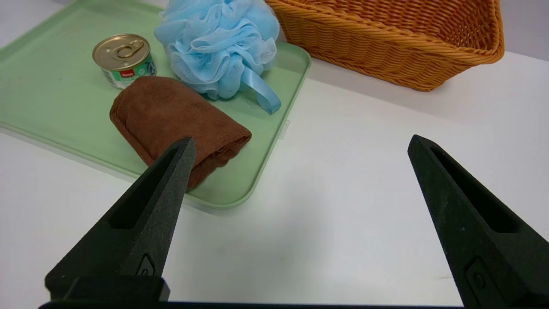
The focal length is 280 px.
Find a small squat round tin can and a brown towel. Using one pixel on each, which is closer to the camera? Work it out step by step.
Small squat round tin can: at (121, 55), depth ~ 33.2 cm
Brown towel: at (161, 113), depth ~ 26.0 cm
Compare the depths: 26.0 < 33.2
Answer: brown towel
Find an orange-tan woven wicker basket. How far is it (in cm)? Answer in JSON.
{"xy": [410, 42], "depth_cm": 30.6}
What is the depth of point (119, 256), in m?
0.064
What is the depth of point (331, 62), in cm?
40.0
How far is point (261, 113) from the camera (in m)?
0.342
